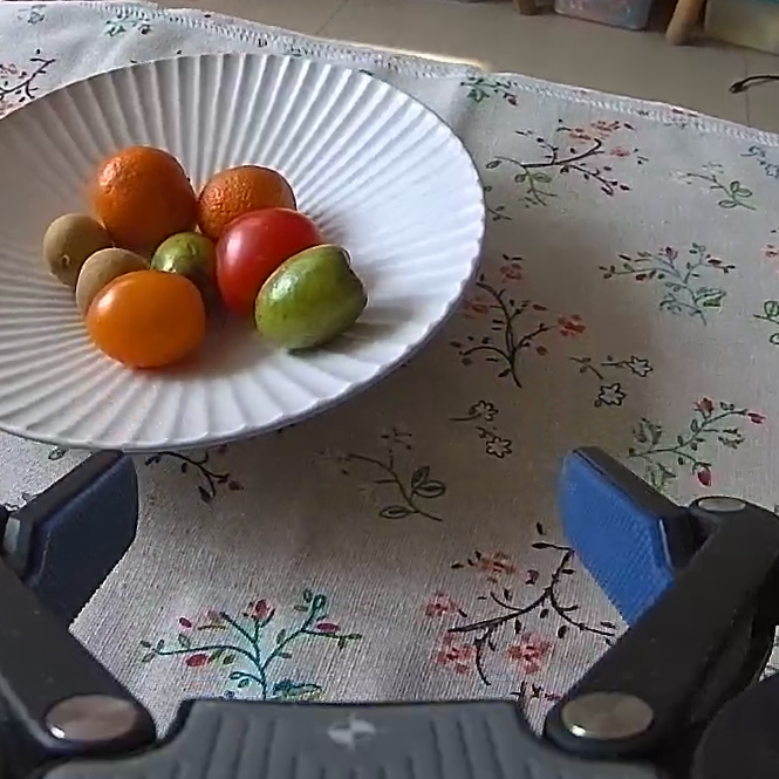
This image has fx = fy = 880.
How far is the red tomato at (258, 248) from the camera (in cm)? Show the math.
Physical size ≈ 3.5 cm
Edges: (218, 290), (296, 210)
Size in the image = √((296 − 218)² + (290 − 210)²) = 112 px
Depth = focal length × physical size / size in the image = 880 × 3.5 / 112 = 27.5 cm
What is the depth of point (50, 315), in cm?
28.9
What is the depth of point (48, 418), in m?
0.23
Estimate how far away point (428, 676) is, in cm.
20.6
